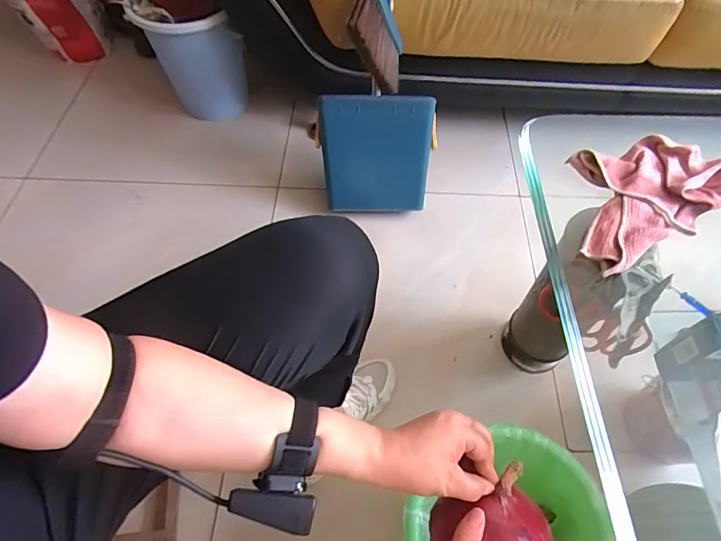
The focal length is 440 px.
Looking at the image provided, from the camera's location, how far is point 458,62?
96.6 cm

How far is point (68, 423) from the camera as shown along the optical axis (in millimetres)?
307

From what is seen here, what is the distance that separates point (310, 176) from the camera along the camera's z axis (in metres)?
1.087

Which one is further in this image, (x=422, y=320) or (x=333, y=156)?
(x=333, y=156)

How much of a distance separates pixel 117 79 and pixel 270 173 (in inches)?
23.96

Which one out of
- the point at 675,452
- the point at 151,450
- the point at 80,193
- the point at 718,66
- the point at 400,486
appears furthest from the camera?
the point at 80,193

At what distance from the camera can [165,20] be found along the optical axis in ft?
3.291

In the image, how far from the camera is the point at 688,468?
0.703 m

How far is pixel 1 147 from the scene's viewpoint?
1.541 m

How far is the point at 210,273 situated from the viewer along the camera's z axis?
0.439 meters

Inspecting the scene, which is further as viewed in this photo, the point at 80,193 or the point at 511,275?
the point at 80,193

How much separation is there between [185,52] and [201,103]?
5.55 inches

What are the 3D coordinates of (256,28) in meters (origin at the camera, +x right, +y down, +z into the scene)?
(-0.241, -0.569, 1.063)

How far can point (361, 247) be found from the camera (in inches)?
16.11

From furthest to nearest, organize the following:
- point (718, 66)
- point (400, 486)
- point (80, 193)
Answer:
1. point (80, 193)
2. point (718, 66)
3. point (400, 486)

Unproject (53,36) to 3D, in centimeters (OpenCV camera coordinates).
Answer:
(-85.9, -66.0, 131.6)

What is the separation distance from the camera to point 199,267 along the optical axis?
0.443 meters

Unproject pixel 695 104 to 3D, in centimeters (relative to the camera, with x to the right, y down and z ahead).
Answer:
(83.6, -41.3, 103.7)

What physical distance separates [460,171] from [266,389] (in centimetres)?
100.2

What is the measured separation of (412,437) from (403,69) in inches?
34.32

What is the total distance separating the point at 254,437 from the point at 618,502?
35.7cm

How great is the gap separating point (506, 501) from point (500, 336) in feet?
1.683

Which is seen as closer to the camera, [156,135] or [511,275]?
[511,275]
